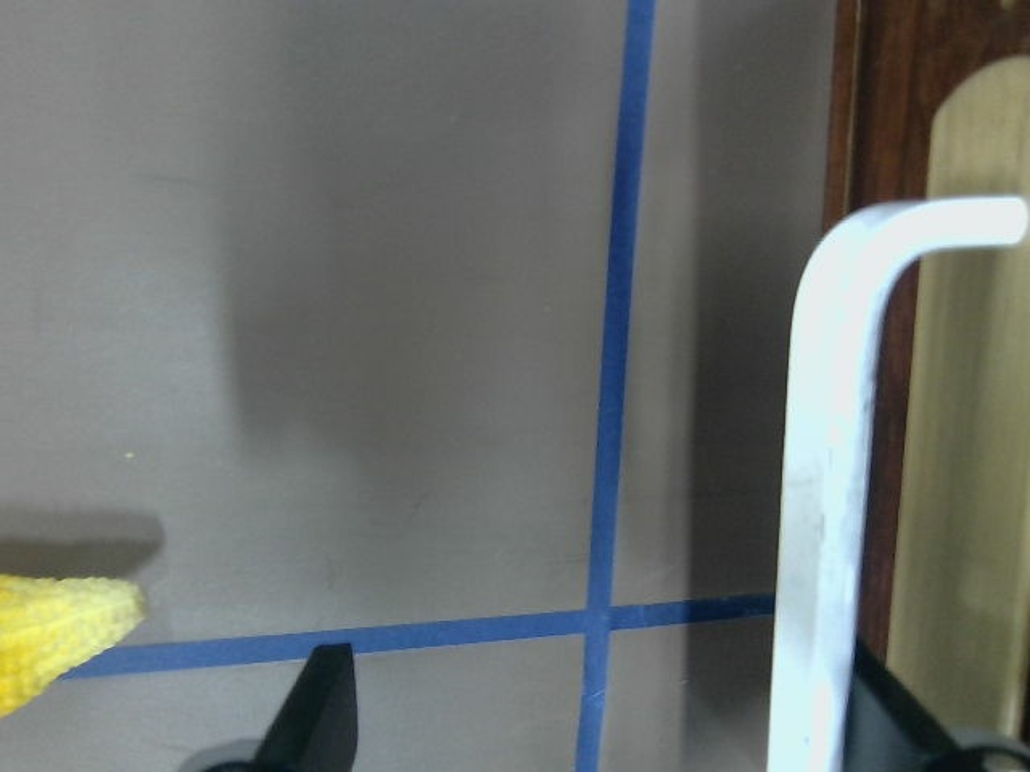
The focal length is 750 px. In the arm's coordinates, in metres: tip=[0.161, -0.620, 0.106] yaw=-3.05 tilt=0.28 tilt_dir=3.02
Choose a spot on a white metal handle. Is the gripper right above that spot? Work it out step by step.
White metal handle: pixel (853, 272)
Going straight down, the gripper lands at: (471, 499)
Offset right in the image ≈ 0.057 m
Offset up in the image ≈ 0.080 m
Image right, in the arm's axes = (cos(yaw), sin(yaw)) = (cos(-3.05), sin(-3.05)) = (-0.996, -0.091)
Image up, in the arm's axes = (-sin(yaw), cos(yaw)) = (0.091, -0.996)
Move = offset right × image right + offset up × image up = 0.057 × (-0.996, -0.091) + 0.080 × (0.091, -0.996) = (-0.049, -0.085) m
New position = tip + move = (0.161, -0.620) + (-0.049, -0.085) = (0.112, -0.705) m
Distance to move = √((-0.049)² + (-0.085)²) = 0.098 m
Lined up (within 0.02 m)? 0.098 ≥ 0.02, so no
